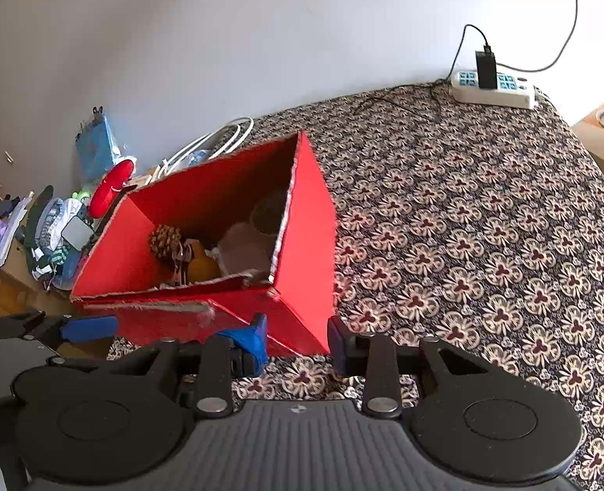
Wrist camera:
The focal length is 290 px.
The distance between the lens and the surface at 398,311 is 275 millimeters.
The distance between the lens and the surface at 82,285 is 297 millimeters.
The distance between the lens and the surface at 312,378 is 264 millimeters.
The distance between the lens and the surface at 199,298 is 200 millimeters.
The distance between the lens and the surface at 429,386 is 66 millimeters.
